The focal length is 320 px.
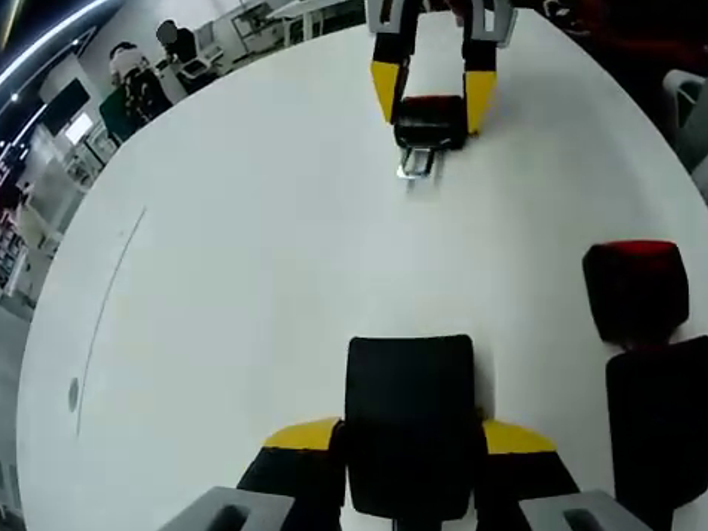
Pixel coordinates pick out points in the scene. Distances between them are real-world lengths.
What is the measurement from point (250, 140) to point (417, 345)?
307 mm

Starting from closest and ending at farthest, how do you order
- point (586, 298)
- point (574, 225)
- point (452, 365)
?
point (452, 365), point (586, 298), point (574, 225)

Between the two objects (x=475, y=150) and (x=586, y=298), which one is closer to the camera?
(x=586, y=298)

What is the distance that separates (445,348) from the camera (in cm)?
10.7

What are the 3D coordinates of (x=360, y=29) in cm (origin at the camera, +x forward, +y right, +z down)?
(46.6, -0.8, -43.7)

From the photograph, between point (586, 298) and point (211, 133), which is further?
point (211, 133)

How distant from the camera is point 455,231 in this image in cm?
17.1

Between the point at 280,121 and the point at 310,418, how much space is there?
30.2 cm

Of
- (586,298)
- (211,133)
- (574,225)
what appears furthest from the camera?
(211,133)

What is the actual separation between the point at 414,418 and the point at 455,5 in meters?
0.258

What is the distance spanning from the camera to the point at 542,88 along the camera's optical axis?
0.714 feet

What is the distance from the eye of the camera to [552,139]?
0.599ft

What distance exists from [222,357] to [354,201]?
5.32 inches

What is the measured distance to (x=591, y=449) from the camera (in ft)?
0.294

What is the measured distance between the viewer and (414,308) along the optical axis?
0.156 m

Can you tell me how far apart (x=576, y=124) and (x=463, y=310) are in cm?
18.2

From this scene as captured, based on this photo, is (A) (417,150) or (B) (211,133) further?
(B) (211,133)

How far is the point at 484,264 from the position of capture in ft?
0.508

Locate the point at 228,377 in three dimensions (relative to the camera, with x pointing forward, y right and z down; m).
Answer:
(0.176, -0.080, 0.067)

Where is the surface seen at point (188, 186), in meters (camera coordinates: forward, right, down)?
(0.326, -0.197, -0.090)

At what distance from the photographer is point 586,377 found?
10.7cm

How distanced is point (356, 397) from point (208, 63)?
12.910 ft

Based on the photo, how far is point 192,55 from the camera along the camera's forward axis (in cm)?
275.0
